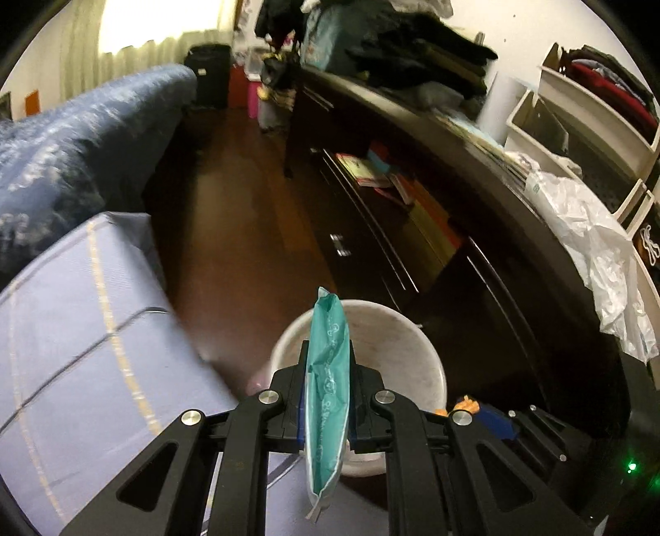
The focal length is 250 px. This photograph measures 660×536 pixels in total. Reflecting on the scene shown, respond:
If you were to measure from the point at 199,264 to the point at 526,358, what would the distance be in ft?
3.06

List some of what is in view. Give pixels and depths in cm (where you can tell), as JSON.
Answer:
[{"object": "white plastic bag", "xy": [589, 248]}, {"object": "blue striped cloth", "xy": [83, 330]}, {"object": "white waste bin", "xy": [416, 367], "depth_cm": 33.4}, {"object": "flat teal wrapper", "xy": [328, 396], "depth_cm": 8.3}, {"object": "dark wooden cabinet", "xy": [474, 256], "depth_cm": 32.1}, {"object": "blue duvet", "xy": [83, 140]}]

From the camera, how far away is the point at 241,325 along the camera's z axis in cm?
72.5

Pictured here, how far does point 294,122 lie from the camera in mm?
1017

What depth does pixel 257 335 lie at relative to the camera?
717mm

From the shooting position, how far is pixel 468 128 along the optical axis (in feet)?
1.33

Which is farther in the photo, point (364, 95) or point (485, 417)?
point (364, 95)

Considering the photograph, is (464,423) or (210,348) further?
(210,348)

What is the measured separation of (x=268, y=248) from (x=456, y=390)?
783 millimetres

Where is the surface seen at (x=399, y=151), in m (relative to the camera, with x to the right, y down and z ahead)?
(0.144, -0.258, 0.434)

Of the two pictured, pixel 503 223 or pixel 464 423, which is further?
pixel 503 223

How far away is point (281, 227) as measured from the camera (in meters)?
1.02

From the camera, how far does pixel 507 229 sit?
0.26 metres

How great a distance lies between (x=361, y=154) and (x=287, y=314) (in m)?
0.60

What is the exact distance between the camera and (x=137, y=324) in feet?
0.55

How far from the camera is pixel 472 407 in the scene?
154 millimetres

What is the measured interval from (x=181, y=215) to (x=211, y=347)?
64.3 cm

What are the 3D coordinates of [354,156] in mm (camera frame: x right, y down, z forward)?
(95, -429, 772)
